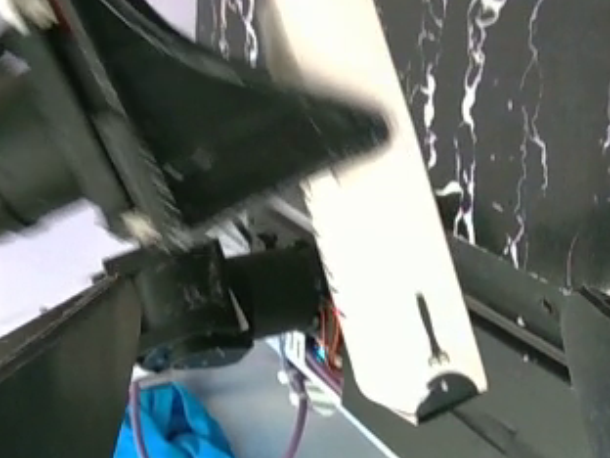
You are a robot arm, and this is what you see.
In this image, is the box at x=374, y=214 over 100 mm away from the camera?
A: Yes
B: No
A
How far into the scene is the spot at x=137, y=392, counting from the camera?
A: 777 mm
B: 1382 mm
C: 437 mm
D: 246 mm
A
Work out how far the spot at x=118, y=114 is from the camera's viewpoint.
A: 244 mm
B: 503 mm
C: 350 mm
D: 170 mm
A
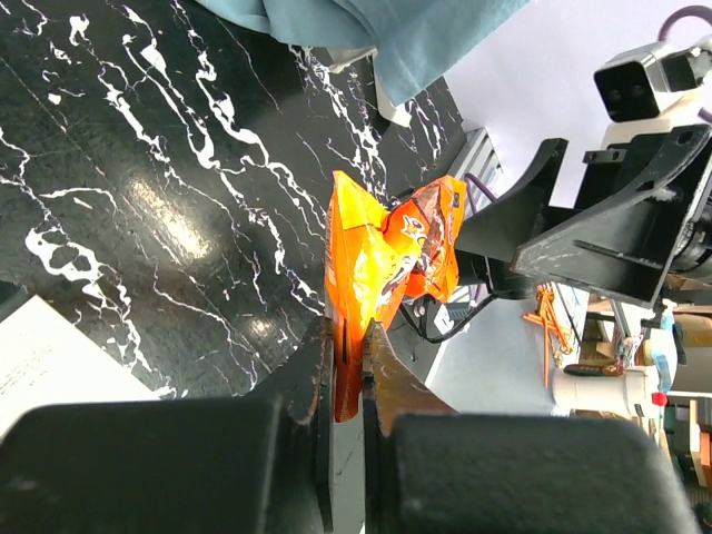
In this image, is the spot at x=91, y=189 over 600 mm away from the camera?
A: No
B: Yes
A
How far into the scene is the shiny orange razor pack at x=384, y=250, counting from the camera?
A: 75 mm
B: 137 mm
B
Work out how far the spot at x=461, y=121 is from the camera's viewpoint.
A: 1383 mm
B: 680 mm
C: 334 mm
B
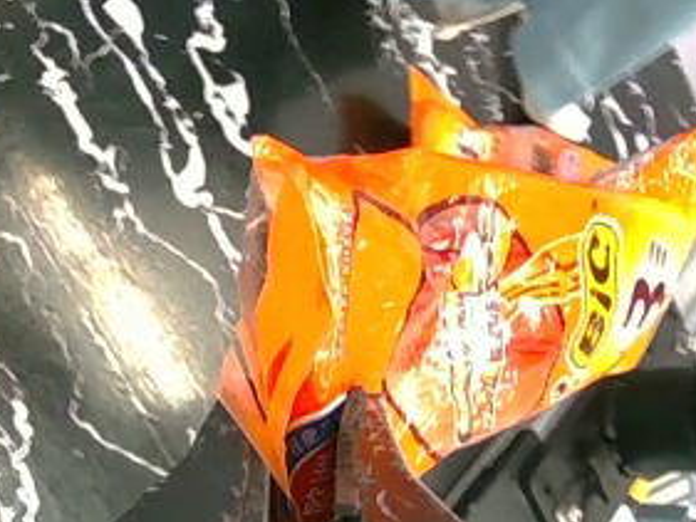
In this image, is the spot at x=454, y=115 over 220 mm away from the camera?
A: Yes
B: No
A
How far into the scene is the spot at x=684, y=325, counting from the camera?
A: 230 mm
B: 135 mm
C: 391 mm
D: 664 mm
D
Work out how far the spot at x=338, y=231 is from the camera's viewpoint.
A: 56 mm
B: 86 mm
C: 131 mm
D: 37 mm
C
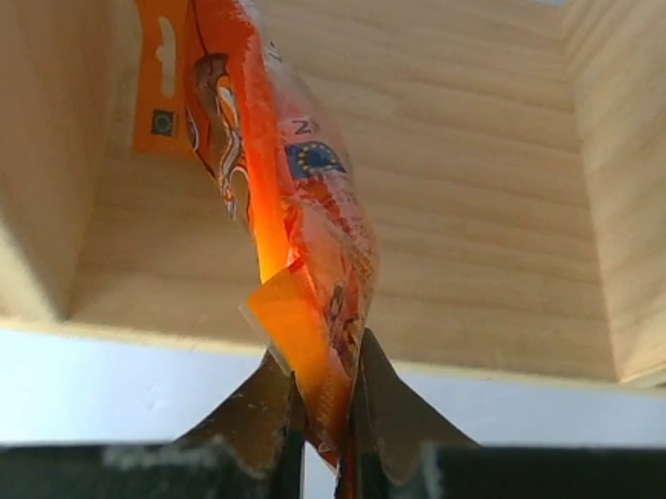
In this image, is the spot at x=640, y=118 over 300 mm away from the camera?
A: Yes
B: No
B
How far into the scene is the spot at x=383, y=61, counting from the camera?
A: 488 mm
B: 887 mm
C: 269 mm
C
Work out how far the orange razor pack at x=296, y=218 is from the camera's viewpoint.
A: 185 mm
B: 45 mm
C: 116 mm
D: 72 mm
C
